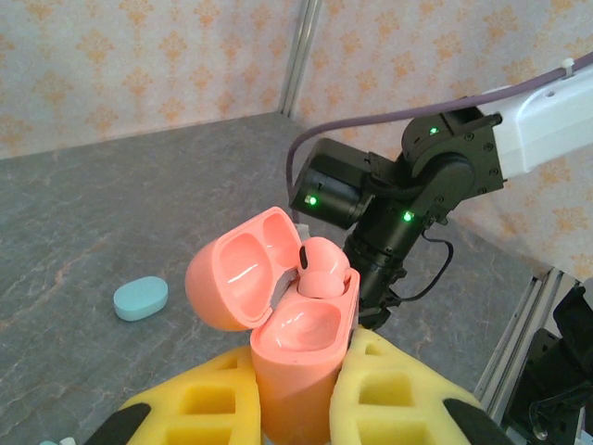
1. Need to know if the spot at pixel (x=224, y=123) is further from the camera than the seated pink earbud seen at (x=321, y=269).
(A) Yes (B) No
(A)
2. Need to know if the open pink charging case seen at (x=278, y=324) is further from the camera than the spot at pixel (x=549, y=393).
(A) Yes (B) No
(B)
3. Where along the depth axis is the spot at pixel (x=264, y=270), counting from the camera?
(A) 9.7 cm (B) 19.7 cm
(A)
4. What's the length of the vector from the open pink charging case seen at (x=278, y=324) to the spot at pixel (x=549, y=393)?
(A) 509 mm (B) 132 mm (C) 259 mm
(A)
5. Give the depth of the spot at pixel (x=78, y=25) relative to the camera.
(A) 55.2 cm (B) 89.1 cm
(A)
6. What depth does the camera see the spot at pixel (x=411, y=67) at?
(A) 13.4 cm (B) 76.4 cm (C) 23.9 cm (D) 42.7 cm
(B)
